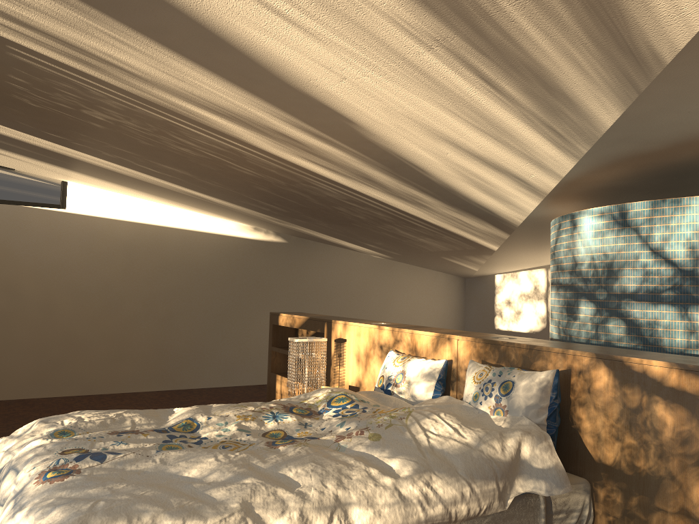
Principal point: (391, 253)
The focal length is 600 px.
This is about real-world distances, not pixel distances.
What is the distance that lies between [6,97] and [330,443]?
3.20 metres

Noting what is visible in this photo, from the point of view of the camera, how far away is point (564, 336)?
12.6 feet

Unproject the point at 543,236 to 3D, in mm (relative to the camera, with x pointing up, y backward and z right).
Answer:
(157, -5700, 1430)

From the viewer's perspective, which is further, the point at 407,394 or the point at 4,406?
the point at 4,406

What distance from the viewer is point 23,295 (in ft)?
20.3

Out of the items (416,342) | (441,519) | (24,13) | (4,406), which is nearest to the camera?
(441,519)

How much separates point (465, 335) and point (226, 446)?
1450mm

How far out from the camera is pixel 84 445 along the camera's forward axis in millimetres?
2265

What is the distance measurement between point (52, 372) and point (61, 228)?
151 cm

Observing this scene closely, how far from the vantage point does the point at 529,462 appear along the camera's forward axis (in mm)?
2275

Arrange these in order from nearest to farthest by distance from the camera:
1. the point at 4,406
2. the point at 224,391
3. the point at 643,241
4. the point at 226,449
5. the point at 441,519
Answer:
the point at 441,519
the point at 226,449
the point at 643,241
the point at 4,406
the point at 224,391

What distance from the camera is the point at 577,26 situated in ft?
6.72

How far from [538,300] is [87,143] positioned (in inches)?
219

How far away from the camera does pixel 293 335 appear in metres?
5.76

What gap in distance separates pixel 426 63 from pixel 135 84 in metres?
1.73

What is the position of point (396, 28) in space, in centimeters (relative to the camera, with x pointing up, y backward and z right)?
(84, -225, 2)

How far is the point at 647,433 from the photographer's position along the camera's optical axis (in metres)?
2.27

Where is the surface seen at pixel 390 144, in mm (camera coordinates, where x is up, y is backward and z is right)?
(643, -3588, -9)

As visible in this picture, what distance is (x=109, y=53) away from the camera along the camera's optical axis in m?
2.91

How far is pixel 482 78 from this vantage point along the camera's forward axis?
2546 mm

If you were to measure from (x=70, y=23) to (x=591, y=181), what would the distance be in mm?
2940

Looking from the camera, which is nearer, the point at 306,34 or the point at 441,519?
the point at 441,519

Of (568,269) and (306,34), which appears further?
(568,269)
